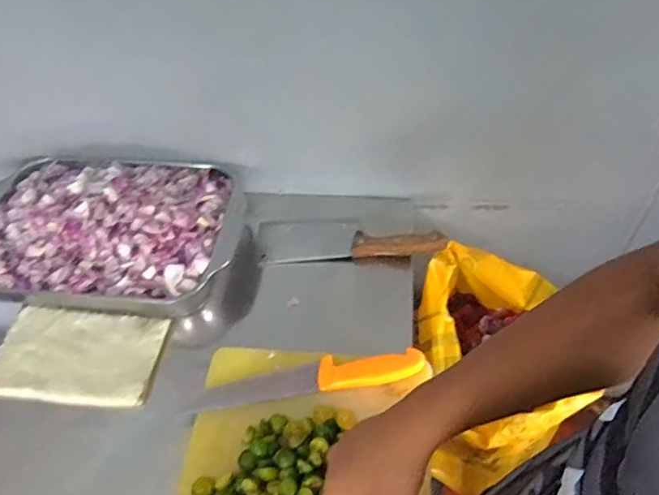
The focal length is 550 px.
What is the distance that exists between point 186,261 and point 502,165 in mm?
493

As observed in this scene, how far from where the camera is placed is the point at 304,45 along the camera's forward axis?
0.78m

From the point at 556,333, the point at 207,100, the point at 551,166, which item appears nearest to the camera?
the point at 556,333

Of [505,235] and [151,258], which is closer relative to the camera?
[151,258]

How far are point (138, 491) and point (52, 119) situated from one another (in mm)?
607

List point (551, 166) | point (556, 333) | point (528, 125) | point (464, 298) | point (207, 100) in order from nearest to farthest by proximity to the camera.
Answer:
1. point (556, 333)
2. point (528, 125)
3. point (551, 166)
4. point (207, 100)
5. point (464, 298)

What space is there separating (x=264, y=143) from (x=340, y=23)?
25.5 centimetres

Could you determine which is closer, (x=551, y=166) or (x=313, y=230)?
(x=551, y=166)

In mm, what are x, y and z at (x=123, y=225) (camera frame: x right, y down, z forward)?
(-299, -33, 817)

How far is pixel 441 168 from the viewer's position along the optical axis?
0.89m

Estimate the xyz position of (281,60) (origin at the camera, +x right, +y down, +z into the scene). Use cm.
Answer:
(-6.9, -27.2, 80.7)

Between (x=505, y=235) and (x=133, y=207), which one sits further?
(x=505, y=235)

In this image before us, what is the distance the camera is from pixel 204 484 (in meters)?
0.67

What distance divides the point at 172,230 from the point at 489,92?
19.04 inches

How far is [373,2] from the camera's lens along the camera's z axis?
0.68 m

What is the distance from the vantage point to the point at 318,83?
0.82 metres

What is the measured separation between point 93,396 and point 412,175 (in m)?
0.58

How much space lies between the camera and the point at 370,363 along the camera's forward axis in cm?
74.0

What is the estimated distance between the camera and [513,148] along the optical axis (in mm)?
789

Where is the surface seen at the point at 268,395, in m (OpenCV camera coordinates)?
(-0.079, 0.194, 0.733)

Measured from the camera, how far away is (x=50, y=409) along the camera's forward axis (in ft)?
2.49

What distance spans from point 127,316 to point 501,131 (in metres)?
0.61

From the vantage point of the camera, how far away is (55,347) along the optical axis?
826 millimetres
